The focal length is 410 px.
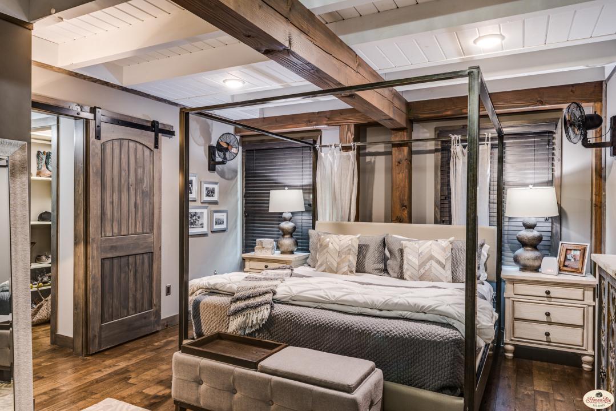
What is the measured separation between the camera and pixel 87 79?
3566 mm

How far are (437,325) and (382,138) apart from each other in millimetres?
2686

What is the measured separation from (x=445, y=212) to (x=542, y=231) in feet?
2.95

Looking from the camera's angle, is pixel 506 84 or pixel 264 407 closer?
pixel 264 407

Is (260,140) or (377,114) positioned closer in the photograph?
(377,114)

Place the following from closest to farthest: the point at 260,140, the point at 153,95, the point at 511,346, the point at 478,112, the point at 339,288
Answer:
the point at 478,112 < the point at 339,288 < the point at 511,346 < the point at 153,95 < the point at 260,140

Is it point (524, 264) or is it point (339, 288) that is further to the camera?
point (524, 264)

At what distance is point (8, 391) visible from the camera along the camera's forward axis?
2.01 meters

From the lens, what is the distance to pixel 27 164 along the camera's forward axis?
2090mm

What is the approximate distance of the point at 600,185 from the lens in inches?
138

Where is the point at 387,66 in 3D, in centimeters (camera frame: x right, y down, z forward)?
(64, -112, 329)

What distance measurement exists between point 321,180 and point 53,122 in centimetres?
266

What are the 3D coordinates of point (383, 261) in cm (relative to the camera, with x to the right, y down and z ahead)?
(70, 51, 377)

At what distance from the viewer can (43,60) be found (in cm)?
315

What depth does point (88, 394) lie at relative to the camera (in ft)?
9.29

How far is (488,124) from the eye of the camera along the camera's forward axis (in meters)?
4.08

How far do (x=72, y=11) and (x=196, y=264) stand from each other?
3078mm

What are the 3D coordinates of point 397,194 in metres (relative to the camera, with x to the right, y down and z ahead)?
(0.94, -0.11, 4.29)

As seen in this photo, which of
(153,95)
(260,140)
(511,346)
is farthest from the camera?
(260,140)

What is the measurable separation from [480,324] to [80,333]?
127 inches

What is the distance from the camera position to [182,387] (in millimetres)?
2400

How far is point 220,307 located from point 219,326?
0.13 m

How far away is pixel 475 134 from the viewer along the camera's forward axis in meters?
1.97
